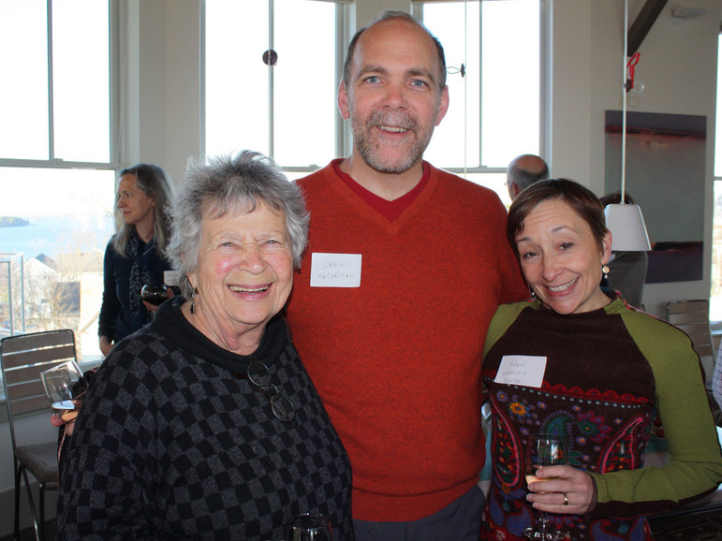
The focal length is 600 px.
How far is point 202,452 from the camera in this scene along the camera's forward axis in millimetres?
1213

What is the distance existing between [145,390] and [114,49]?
159 inches

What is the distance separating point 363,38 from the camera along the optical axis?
5.93 feet

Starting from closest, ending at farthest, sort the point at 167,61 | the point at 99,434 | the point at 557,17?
the point at 99,434 < the point at 167,61 < the point at 557,17

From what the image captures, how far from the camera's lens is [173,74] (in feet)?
15.0

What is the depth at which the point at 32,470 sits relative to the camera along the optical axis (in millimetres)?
3232

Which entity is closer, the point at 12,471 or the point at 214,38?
the point at 12,471

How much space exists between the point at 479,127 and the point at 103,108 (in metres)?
3.27

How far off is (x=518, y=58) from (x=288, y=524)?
5519 mm

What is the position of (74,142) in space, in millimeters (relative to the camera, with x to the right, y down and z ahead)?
(-2086, -931, 4358)

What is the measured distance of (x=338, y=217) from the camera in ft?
5.73

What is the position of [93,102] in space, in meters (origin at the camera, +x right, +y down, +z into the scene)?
(-1.98, -1.25, 4.44)

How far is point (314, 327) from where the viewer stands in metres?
1.67

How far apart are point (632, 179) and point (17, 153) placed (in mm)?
5238

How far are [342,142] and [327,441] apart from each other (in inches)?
166

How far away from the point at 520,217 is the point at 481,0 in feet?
15.0

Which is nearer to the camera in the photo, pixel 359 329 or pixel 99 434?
pixel 99 434

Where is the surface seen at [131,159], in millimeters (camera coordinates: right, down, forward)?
(-1732, -838, 4519)

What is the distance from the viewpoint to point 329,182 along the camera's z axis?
1824mm

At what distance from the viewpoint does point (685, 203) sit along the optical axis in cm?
612

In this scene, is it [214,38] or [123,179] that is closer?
[123,179]

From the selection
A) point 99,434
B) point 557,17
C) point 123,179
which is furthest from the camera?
point 557,17

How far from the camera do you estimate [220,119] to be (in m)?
4.99
